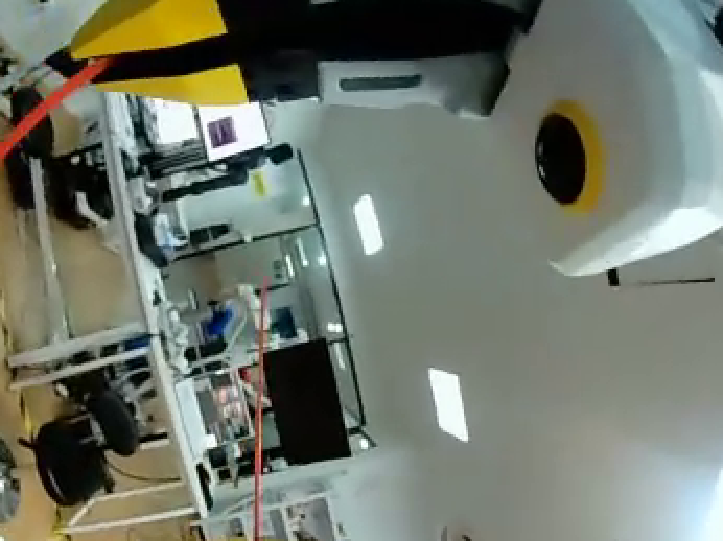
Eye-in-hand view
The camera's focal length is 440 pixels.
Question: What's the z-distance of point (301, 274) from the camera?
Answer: 580.1 centimeters

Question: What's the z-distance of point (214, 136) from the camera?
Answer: 220.7 centimeters

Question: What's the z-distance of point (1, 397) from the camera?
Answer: 132.3 centimeters

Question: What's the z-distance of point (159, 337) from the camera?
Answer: 164.6 centimeters

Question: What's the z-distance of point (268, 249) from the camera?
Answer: 567.9 centimeters

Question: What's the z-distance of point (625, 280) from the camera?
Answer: 164.8 centimeters

